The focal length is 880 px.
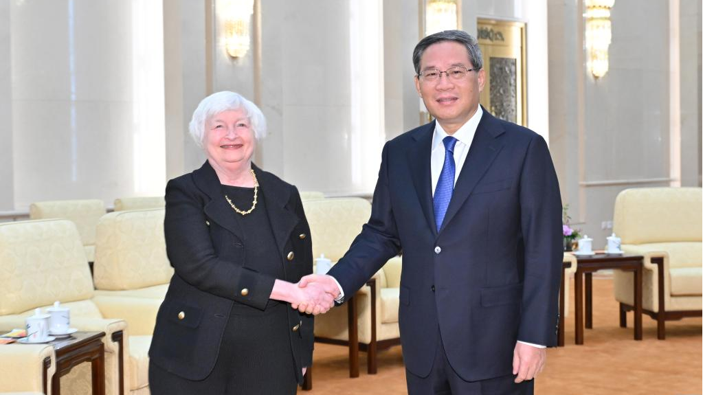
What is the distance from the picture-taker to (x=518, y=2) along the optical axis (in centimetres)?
1150

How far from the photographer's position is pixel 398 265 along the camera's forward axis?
6535 millimetres

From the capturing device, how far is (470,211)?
2.51 meters

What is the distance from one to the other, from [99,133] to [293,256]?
19.1 ft

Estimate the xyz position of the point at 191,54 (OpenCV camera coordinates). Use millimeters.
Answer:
(-1477, -1318, 8141)

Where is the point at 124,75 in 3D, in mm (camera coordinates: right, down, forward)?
(-2132, -1146, 8273)

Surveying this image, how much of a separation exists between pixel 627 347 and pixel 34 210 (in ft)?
15.8

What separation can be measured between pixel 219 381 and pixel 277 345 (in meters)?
0.21

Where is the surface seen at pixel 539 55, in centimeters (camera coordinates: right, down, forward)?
(248, -188, 1164)

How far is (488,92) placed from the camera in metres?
11.2

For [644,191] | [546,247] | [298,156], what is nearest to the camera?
[546,247]

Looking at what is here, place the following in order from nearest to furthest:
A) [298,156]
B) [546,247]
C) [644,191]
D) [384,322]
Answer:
[546,247]
[384,322]
[644,191]
[298,156]

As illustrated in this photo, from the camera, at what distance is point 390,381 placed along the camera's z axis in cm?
563

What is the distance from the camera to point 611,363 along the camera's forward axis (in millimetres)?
6188

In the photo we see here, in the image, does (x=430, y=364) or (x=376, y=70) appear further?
(x=376, y=70)

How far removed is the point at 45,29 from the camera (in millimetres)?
7750

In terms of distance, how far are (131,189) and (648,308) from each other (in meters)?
4.74

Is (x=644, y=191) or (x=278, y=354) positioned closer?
(x=278, y=354)

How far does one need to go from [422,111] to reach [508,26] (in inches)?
87.3

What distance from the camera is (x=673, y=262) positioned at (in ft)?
24.5

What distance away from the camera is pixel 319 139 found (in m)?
9.57

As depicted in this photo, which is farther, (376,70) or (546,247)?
(376,70)

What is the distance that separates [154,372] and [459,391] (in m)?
0.93
